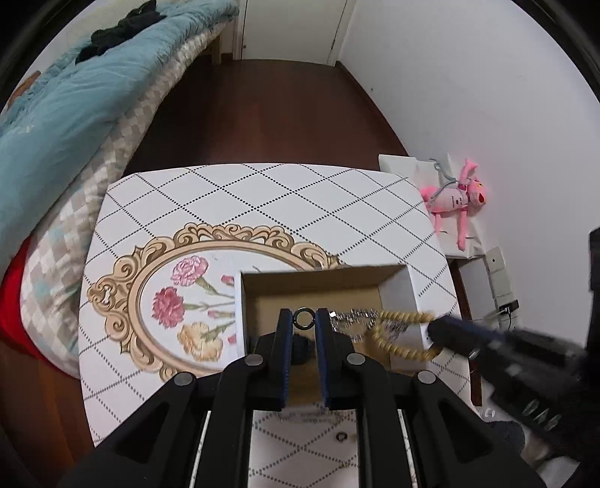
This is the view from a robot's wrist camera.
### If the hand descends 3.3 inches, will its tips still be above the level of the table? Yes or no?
Yes.

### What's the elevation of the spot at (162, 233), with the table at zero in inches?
0.0 inches.

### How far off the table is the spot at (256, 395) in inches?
7.3 inches.

